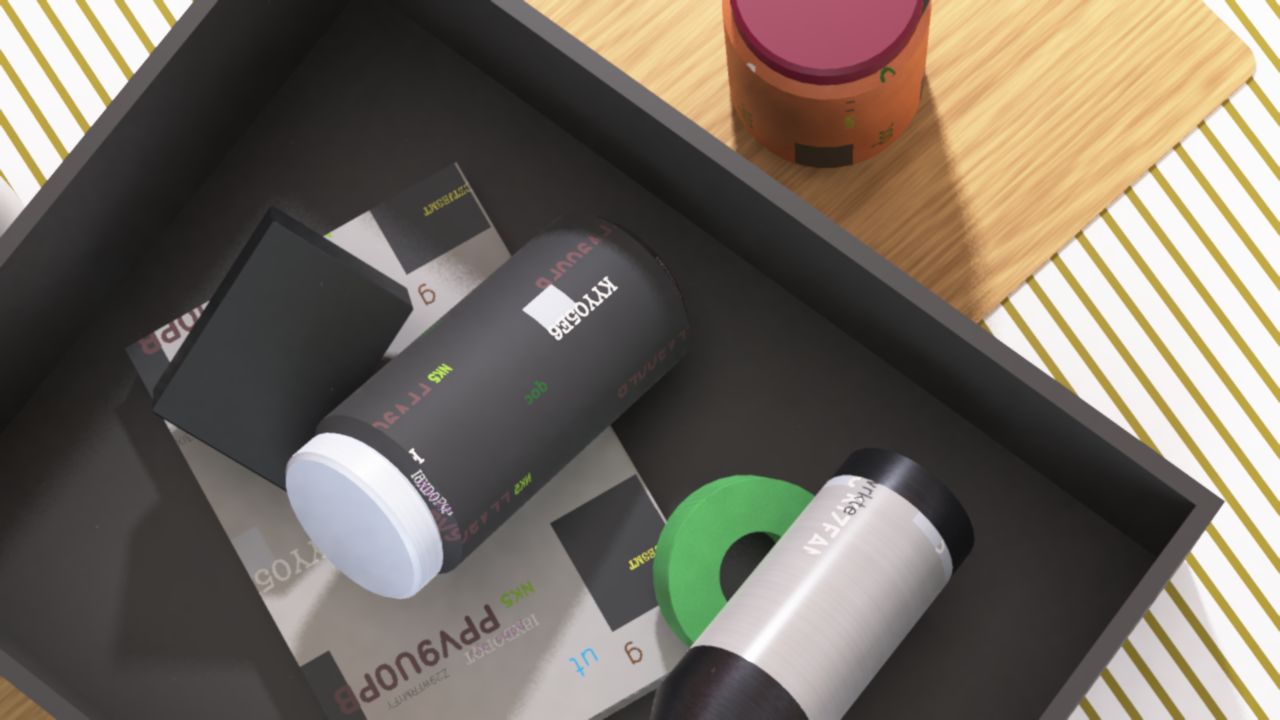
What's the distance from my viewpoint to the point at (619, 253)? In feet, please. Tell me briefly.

Roughly 3.8 ft from the viewpoint.

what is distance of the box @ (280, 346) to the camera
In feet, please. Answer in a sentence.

I'd say 3.8 ft.

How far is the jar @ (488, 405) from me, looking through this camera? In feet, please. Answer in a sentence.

The jar @ (488, 405) sits about 3.7 ft away.

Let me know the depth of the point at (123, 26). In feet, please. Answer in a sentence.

Its depth is about 4.2 ft.

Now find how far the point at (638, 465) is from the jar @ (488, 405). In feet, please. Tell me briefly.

approx 0.4 ft

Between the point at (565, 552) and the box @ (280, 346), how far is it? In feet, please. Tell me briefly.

0.4 ft or so.

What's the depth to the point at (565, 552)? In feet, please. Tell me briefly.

About 3.9 ft from the camera.

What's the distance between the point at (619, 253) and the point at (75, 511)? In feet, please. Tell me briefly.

Approximately 0.8 ft.

